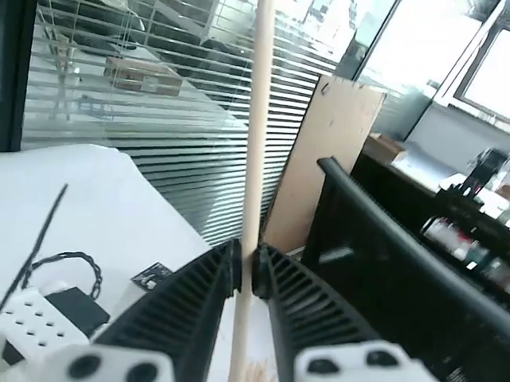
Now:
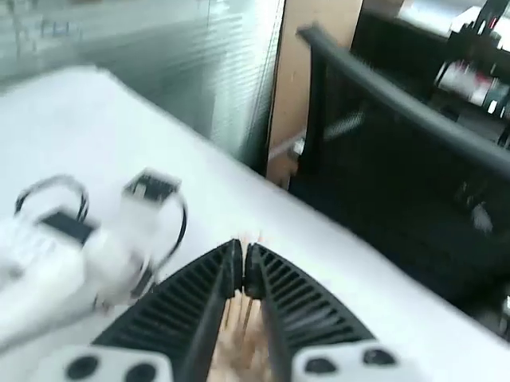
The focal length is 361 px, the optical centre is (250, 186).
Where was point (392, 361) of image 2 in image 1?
on the gripper
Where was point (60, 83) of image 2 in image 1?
[80, 155]
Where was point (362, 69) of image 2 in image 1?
[371, 204]
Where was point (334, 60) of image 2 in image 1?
[345, 189]
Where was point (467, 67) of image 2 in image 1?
[451, 224]
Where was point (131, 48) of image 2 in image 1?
[154, 140]
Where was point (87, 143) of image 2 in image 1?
[90, 215]
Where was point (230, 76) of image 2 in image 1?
[234, 183]
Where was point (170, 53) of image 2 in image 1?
[186, 151]
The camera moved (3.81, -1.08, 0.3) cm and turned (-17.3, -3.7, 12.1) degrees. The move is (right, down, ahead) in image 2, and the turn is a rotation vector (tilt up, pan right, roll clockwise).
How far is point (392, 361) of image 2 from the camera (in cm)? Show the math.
Same point in image 1: it moves with the camera, so can't triangulate
Depth ≈ 7.5 cm
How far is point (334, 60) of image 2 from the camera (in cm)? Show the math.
Same point in image 1: (345, 189)
Lens distortion: small
Without the rotation = (345, 189) rotated by (17.3, 3.7, -12.1) degrees = (363, 52)
Shift in x = 363 - 334 = 29 px
Pixels from centre = 363 - 250 = 113 px
Depth = (focal length · move right - pixels from centre · move ahead) / shift = (361 · 3.81 - 113 · 0.3) / 29 = (1375.41 - 33.9) / 29 = 1341.51 / 29 = 46.3 cm
